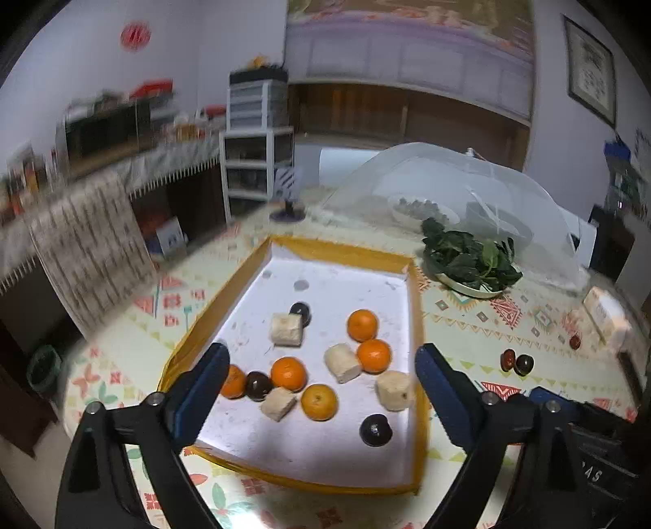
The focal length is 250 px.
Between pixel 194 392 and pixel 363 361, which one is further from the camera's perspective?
pixel 363 361

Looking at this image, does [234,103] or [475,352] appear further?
[234,103]

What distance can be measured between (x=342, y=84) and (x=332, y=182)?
2.991ft

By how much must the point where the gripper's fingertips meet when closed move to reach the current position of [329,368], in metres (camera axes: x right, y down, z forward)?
(0.007, 0.056, 0.103)

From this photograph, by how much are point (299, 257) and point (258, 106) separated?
125.8cm

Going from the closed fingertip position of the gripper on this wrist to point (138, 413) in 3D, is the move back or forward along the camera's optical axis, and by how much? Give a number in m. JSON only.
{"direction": "back", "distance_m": 0.076}

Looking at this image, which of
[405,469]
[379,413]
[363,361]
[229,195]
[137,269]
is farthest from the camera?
[229,195]

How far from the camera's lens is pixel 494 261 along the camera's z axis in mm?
346

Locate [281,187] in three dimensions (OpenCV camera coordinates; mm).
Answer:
(-88, -188, 504)

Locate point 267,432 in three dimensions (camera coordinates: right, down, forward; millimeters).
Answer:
(-49, 138, 185)

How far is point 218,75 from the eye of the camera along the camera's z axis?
1296 mm

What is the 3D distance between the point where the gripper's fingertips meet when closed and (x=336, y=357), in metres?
0.109

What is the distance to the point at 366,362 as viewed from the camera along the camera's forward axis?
230mm

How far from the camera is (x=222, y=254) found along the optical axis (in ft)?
1.368

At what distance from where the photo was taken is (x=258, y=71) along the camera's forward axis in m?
1.046

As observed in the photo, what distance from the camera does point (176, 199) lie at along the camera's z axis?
5.211 ft

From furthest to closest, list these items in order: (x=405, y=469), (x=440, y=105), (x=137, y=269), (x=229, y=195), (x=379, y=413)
(x=229, y=195) → (x=440, y=105) → (x=137, y=269) → (x=379, y=413) → (x=405, y=469)

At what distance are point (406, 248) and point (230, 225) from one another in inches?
14.55

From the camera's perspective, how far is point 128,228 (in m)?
0.685

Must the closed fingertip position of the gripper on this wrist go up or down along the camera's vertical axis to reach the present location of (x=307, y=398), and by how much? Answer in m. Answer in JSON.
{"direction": "down", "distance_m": 0.068}

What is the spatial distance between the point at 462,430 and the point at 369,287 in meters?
0.300

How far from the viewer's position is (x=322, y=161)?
95.2 cm

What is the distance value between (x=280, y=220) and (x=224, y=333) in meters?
0.324

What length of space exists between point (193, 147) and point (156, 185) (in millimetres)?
328

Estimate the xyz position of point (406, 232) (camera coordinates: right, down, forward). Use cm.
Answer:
(18.3, -9.6, 52.2)

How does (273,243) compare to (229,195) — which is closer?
(273,243)

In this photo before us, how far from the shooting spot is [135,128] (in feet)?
2.630
